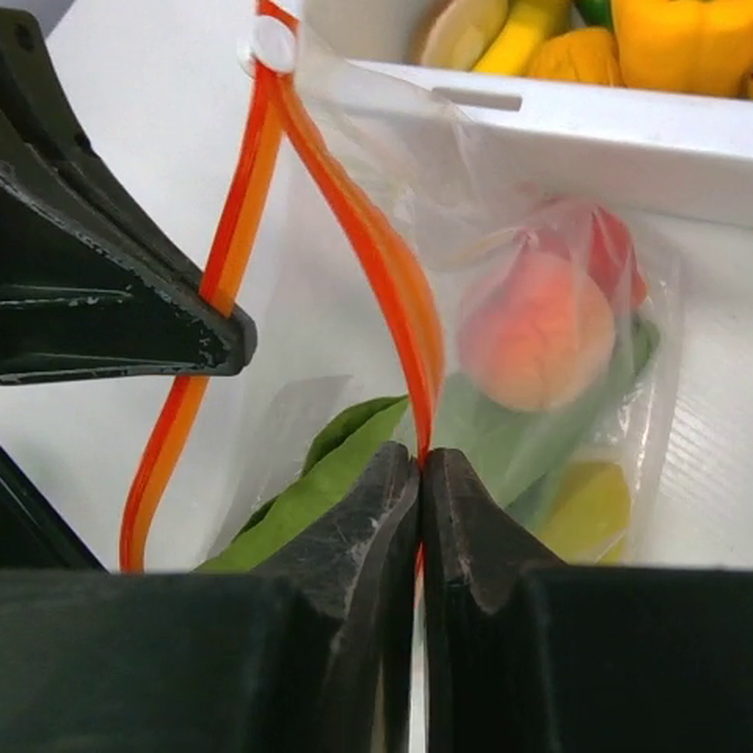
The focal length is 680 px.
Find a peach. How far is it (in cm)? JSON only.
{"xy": [537, 314], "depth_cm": 27.8}
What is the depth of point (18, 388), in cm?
48.9
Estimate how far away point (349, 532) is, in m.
0.092
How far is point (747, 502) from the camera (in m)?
0.348
